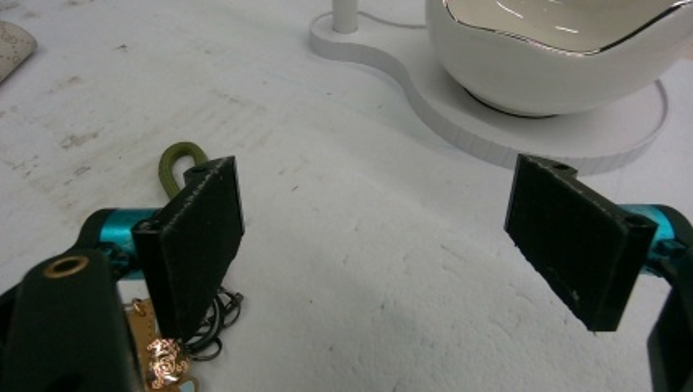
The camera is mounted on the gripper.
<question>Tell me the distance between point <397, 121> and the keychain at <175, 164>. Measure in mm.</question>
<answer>Estimated: 137 mm.</answer>
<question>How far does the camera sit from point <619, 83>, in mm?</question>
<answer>The depth is 163 mm.</answer>
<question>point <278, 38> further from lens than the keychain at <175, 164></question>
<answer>yes</answer>
